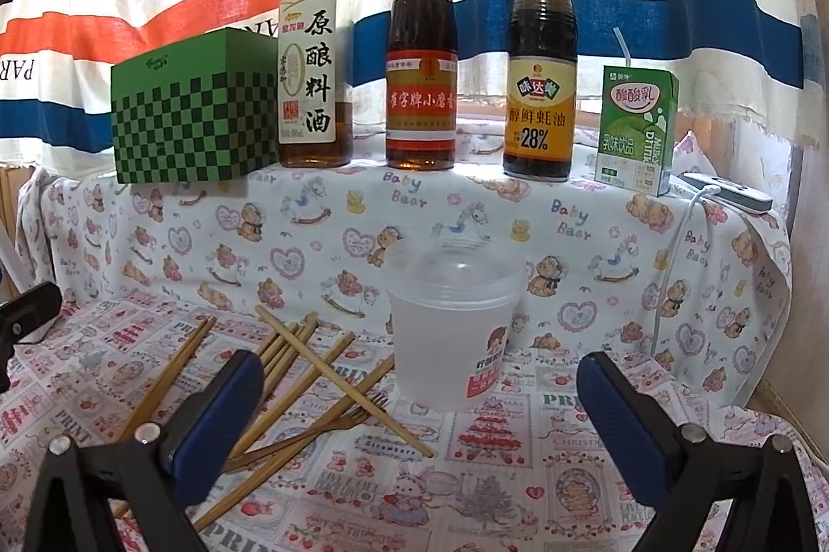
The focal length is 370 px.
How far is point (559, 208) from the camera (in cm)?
26.8
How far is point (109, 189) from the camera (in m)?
0.33
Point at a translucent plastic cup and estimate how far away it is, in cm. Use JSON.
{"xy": [454, 328], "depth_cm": 21.1}
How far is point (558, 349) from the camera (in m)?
0.31
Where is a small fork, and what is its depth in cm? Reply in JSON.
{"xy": [326, 428], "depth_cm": 21.5}
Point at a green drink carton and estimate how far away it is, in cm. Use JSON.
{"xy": [635, 129], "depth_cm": 26.3}
